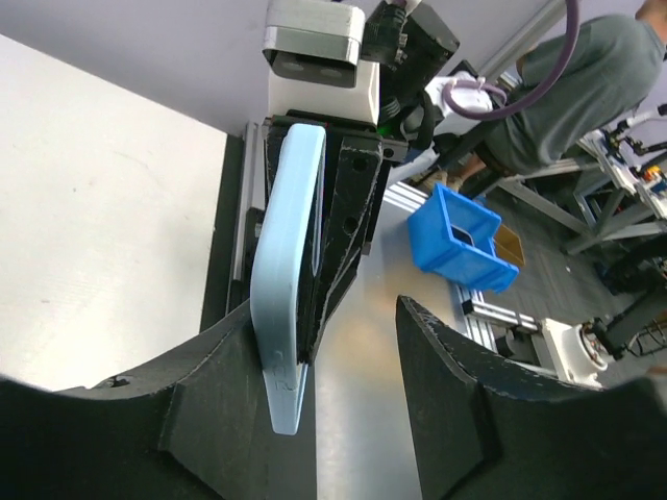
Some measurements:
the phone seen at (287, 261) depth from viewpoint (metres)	0.108
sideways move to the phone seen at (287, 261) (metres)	left by 0.011
